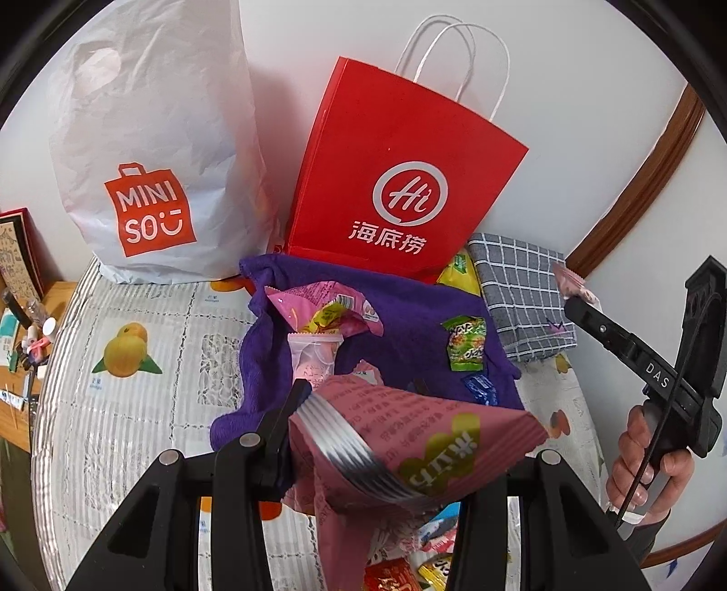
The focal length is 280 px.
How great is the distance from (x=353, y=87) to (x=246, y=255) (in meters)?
0.211

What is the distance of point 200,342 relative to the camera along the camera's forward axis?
10.08 inches

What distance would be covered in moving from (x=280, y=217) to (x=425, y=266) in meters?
0.221

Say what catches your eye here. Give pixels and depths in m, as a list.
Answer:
- dark pink snack pouch (409, 437): 0.061 m
- red paper bag (400, 182): 0.263 m
- white MINISO bag (155, 150): 0.145 m
- purple towel (409, 327): 0.369 m

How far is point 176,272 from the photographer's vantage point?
0.270 metres

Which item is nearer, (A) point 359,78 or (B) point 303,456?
(B) point 303,456

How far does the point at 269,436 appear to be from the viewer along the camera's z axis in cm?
8.1

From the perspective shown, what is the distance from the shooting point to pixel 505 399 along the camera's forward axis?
0.329m

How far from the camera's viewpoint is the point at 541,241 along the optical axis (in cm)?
51.7

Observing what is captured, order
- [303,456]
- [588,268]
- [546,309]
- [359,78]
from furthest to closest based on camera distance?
[588,268]
[546,309]
[359,78]
[303,456]

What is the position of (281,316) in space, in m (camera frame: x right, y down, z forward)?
(-0.083, 0.001, 0.295)

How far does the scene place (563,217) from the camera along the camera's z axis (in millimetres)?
466

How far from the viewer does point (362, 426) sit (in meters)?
0.065

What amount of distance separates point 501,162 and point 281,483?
0.339 meters

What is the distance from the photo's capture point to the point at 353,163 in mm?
242

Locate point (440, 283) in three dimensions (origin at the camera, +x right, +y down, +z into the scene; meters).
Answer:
(0.127, -0.050, 0.421)

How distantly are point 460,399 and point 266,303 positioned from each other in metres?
0.256

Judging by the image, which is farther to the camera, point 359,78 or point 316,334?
point 316,334
